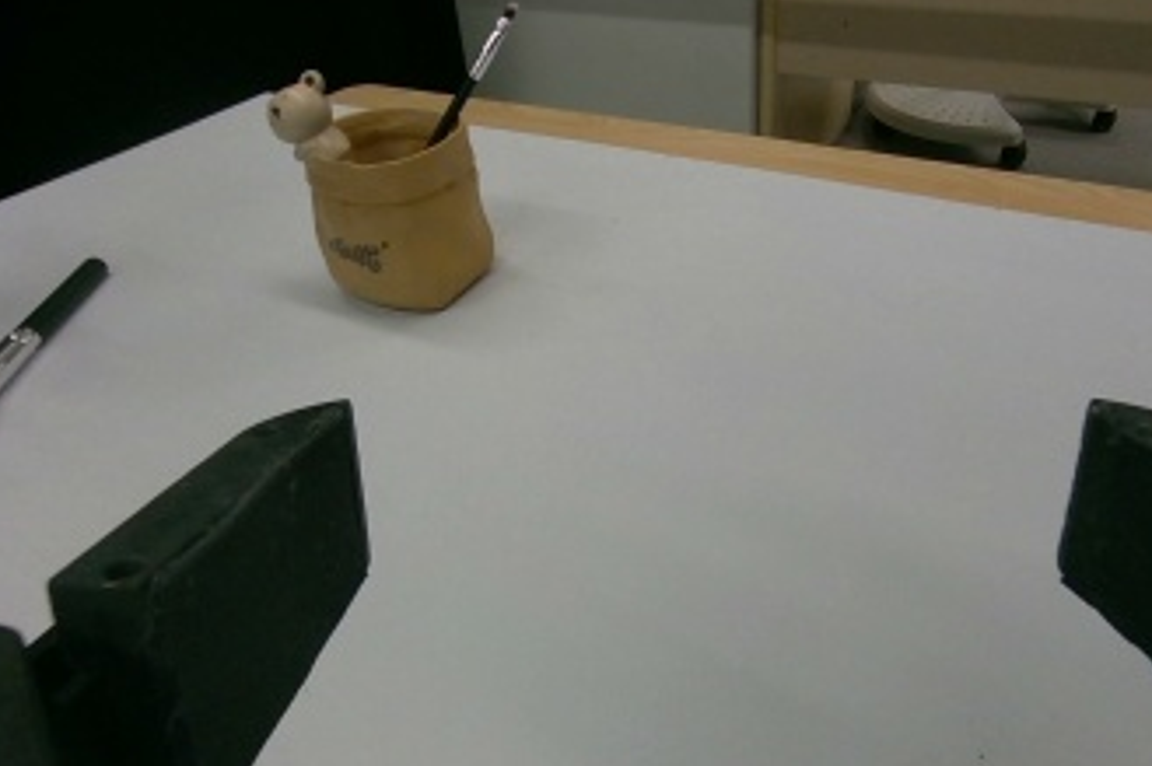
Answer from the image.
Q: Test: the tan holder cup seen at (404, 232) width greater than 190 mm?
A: no
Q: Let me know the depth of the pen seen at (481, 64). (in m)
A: Roughly 0.356 m from the viewpoint.
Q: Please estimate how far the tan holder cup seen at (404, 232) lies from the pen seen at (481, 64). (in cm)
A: The distance is about 8.9 cm.
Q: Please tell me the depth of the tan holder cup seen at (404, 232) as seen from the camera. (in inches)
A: Maybe 13.5 in.
